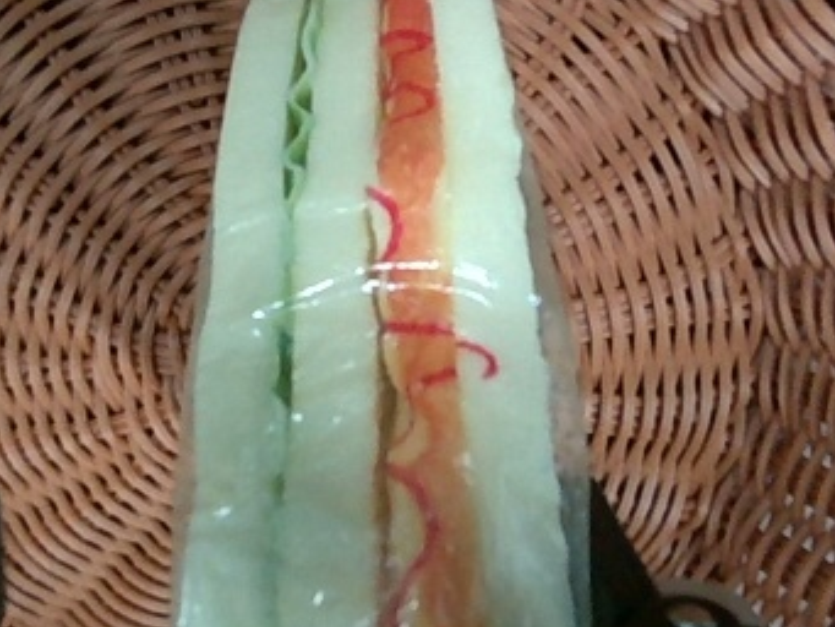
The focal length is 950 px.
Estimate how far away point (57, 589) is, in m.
0.23
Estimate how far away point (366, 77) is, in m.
0.17
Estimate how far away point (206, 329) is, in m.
0.14
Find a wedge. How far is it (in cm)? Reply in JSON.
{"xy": [370, 390], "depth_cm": 13.1}
